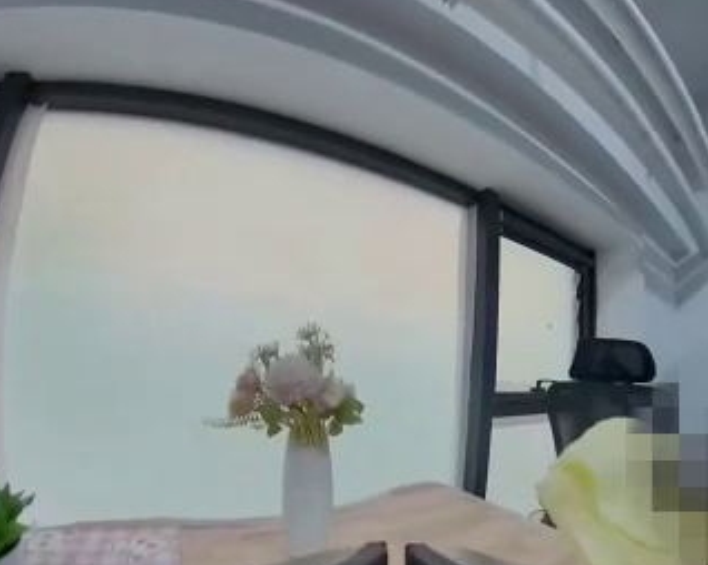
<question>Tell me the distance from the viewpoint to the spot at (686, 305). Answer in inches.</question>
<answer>73.1 in</answer>
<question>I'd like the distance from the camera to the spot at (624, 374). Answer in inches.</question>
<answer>40.0 in</answer>
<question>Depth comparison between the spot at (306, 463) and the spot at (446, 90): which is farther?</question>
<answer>The spot at (446, 90)</answer>
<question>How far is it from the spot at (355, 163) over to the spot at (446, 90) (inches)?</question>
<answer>15.6 in</answer>
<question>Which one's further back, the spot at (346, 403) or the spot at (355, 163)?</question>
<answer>The spot at (355, 163)</answer>
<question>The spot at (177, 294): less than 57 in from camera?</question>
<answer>Yes</answer>
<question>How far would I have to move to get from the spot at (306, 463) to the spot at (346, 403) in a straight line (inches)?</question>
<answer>4.0 in</answer>
